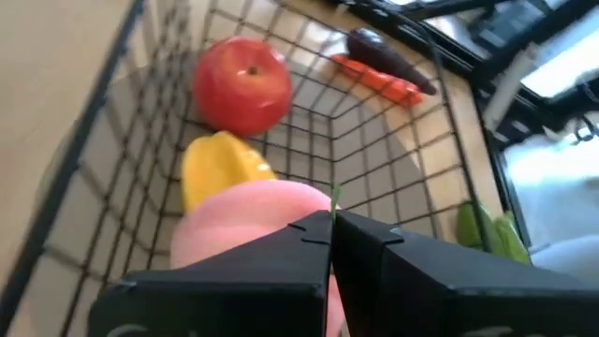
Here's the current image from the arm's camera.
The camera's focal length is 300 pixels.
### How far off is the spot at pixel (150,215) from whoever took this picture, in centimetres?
22.0 cm.

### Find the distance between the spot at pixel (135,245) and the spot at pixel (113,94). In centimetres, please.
12.9 cm.

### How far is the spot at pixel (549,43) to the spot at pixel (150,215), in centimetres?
64.3 cm.

